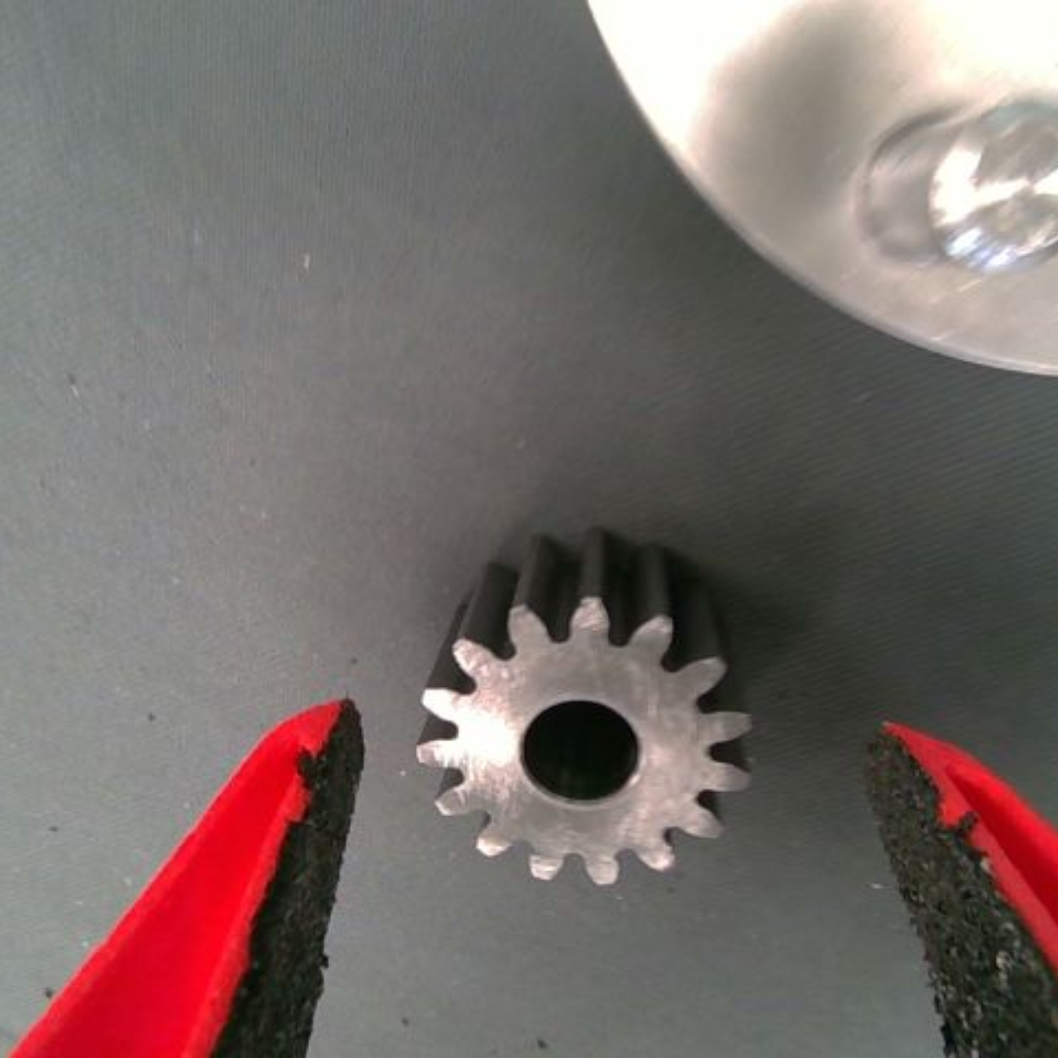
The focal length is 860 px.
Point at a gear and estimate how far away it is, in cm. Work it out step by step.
Pixel: (569, 728)
Endpoints: (425, 763), (721, 664)
Size in the image = √((721 − 425)² + (763 − 664)²) = 312 px
True size ≈ 3.8 cm
Distance = focal length × true size / size in the image = 860 × 3.8 / 312 = 10.5 cm
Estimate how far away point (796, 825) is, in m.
0.135
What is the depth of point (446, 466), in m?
0.119
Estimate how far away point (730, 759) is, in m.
0.105
